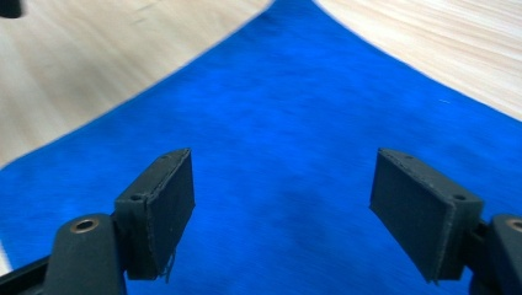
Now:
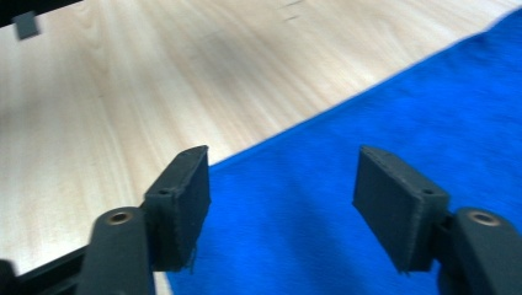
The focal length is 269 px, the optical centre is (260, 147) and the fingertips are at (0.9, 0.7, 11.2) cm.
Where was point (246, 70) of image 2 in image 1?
[95, 70]
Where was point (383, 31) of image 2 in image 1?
[213, 21]
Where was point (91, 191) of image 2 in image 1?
out of view
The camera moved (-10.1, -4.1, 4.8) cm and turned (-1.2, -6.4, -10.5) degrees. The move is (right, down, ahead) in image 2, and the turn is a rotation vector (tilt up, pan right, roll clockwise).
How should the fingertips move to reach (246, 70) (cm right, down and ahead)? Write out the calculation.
In image 1: (95, 70)
Lens distortion: small
Corrected for the turn = (95, 70) rotated by (1.2, 6.4, 10.5) degrees = (149, 44)
Parallax in x = 149 - 246 = -97 px
Pixels from centre = 149 - 260 = -111 px
Depth = (focal length * move right - pixels from centre * move ahead) / parallax = (269 * (-10.1) - (-111) * 4.8) / (-97) = (-2716.9 - (-532.8)) / (-97) = -2184.1 / (-97) = 22.5 cm
Right of the camera = (x - centre x) * depth / focal length = (246 - 260) * 22.5 / 269 = -1.2 cm
Down from the camera = (y - centre y) * depth / focal length = (70 - 147) * 22.5 / 269 = -6.4 cm
From the fingertips = (right, down, depth) - fingertips = (-1.2, -6.4, 22.5) - (0.9, 0.7, 11.2) = (-2.1, -7.1, 11.3) cm
Is that point where the fingertips would close? no
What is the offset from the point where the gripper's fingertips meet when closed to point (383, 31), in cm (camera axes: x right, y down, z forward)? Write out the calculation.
In image 1: (213, 21)
Lens distortion: small
Corrected for the turn = (213, 21) rotated by (1.2, 6.4, 10.5) degrees = (267, 11)
Parallax in x = 267 - 383 = -116 px
Pixels from centre = 267 - 260 = 7 px
Depth = (focal length * move right - pixels from centre * move ahead) / parallax = (269 * (-10.1) - 7 * 4.8) / (-116) = (-2716.9 - 33.6) / (-116) = -2750.5 / (-116) = 23.7 cm
Right of the camera ~ 11.0 cm
Down from the camera ~ -10.3 cm
From the fingertips = (right, down, depth) - fingertips = (11.0, -10.3, 23.7) - (0.9, 0.7, 11.2) = (10.1, -11.0, 12.5) cm
Is that point where the fingertips would close? no
